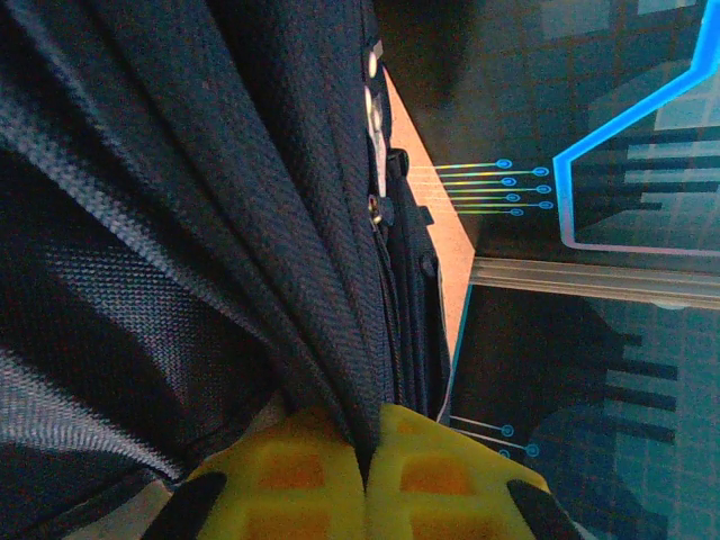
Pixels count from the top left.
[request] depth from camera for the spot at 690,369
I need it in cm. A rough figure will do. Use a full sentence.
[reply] The camera sees the spot at 690,369 at a depth of 60 cm.
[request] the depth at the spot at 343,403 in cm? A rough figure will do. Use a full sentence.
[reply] Looking through the camera, the spot at 343,403 is about 7 cm away.
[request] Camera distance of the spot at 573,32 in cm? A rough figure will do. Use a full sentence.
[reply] The spot at 573,32 lies at roughly 34 cm from the camera.
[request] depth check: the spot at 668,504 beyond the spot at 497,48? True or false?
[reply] true
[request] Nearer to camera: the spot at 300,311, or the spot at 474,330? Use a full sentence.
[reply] For the spot at 300,311 versus the spot at 474,330, closer to the camera is the spot at 300,311.
